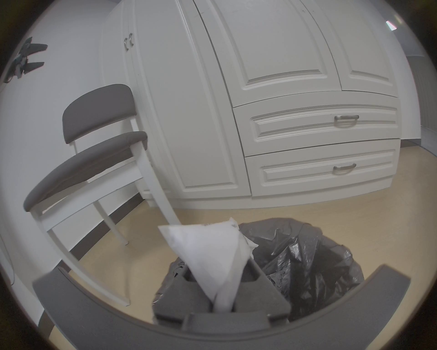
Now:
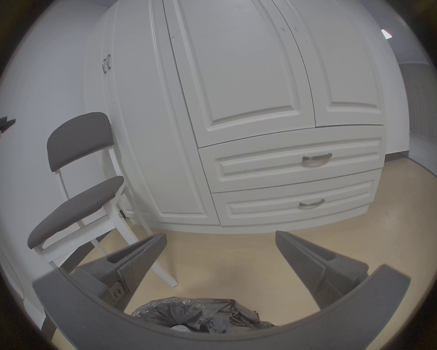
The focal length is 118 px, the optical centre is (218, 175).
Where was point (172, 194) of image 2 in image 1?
[199, 163]
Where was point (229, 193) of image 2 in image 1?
[264, 156]
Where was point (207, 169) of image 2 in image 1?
[241, 130]
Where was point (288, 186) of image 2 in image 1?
[322, 147]
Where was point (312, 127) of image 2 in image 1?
[339, 90]
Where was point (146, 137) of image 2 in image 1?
[174, 102]
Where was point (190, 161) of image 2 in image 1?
[223, 122]
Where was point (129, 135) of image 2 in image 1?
[155, 104]
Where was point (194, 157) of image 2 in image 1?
[227, 117]
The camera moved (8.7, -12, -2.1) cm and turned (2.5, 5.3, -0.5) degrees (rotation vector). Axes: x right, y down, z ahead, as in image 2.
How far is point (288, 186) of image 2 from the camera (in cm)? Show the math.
Match in image 1: (322, 147)
Lens distortion: too large to triangulate
Estimated depth ≈ 38.7 cm
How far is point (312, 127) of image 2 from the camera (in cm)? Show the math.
Match in image 1: (339, 90)
Lens distortion: too large to triangulate
Estimated depth ≈ 29.2 cm
